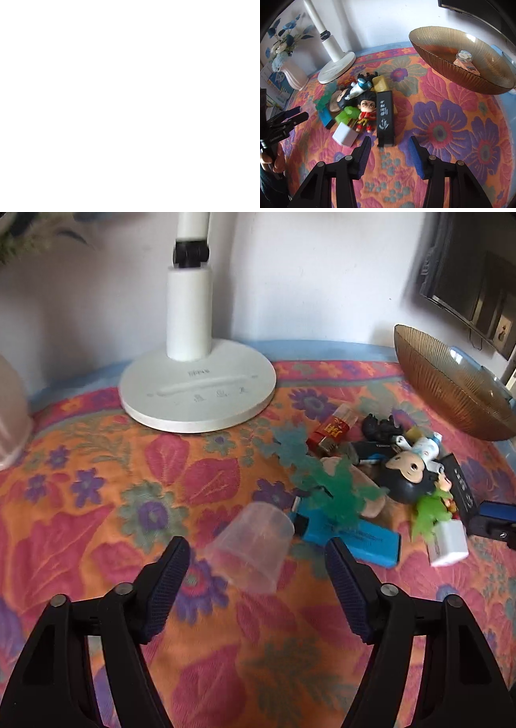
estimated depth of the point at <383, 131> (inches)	5.1
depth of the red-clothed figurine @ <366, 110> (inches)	5.7
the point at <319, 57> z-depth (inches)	13.0
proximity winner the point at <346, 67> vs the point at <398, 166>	point at <398, 166>
